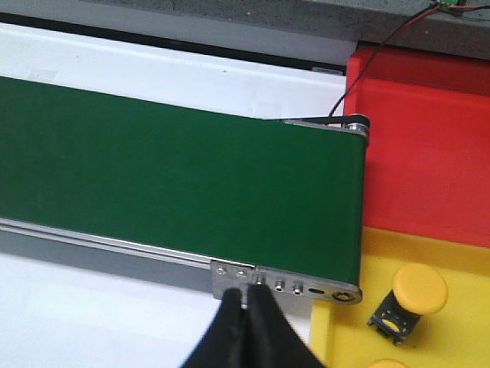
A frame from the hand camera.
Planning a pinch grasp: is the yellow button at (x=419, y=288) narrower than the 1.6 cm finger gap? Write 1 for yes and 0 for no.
0

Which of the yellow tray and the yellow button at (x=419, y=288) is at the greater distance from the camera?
yellow tray

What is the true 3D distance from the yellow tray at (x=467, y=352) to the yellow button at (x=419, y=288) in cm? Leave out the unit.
10.0

